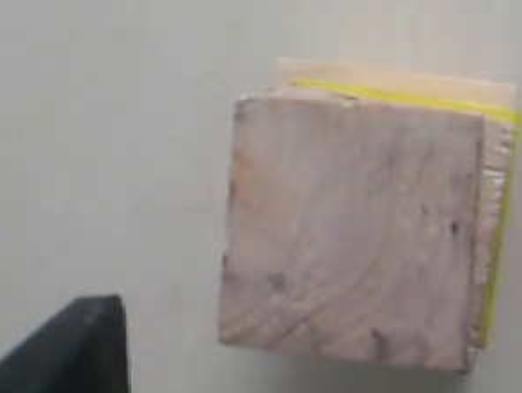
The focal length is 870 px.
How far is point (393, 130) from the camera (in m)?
0.135
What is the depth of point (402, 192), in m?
0.133
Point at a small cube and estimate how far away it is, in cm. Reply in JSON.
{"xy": [352, 192], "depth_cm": 13.4}
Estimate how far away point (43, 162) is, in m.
0.388
